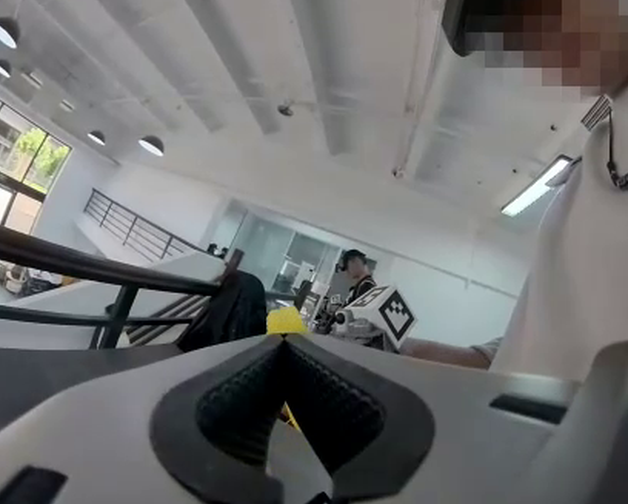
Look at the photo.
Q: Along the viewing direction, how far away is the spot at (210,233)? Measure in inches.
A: About 157.9in.
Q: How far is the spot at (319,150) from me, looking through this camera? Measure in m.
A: 3.590m or so.
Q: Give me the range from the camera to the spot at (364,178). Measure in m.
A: It's roughly 3.466m from the lens.
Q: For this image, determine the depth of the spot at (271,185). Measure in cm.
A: 366.6cm, roughly.
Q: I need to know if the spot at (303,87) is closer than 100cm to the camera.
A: No.
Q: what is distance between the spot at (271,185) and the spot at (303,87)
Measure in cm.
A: That's roughly 166.2cm.
